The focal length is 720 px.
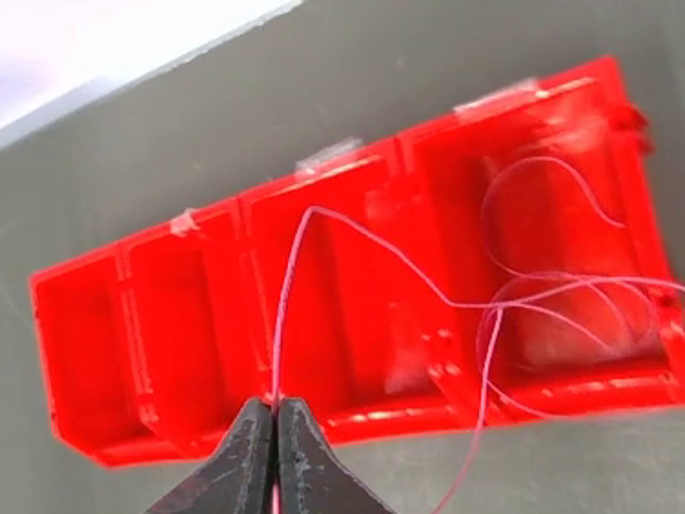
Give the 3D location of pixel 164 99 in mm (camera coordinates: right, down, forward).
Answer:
(-156, -137, 628)

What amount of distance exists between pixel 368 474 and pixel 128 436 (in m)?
0.228

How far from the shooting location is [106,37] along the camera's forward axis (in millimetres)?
624

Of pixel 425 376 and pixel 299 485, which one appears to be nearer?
pixel 299 485

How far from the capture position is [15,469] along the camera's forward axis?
735mm

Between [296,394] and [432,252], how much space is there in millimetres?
137

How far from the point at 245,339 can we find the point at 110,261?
123mm

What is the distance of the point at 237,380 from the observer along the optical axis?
1.880ft

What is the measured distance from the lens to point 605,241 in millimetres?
432

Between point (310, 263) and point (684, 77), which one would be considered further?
point (310, 263)

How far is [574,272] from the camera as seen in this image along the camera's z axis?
0.440 m

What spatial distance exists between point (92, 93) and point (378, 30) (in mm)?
310

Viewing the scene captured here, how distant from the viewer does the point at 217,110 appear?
1.954 feet

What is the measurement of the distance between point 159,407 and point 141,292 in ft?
0.289

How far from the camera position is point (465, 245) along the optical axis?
0.436 meters

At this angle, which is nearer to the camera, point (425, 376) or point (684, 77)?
point (684, 77)

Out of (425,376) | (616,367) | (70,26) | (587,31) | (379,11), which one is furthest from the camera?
(70,26)

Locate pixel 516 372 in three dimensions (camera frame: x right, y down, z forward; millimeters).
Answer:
(108, 73, 449)

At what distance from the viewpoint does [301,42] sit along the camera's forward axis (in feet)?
1.816

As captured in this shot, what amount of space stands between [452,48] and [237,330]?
0.266 m

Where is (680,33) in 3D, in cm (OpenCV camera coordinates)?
(18.8, -12.4, 41.9)

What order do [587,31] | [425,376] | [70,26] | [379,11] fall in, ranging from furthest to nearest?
[70,26] → [379,11] → [425,376] → [587,31]

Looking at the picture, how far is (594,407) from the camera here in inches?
15.68
